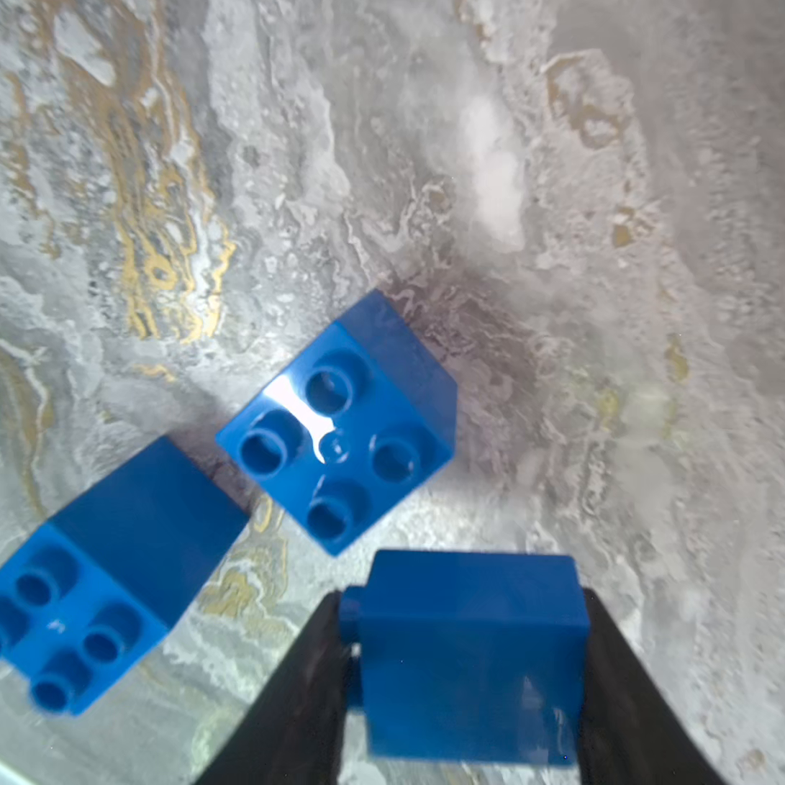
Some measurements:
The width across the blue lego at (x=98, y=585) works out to 0.031 m.
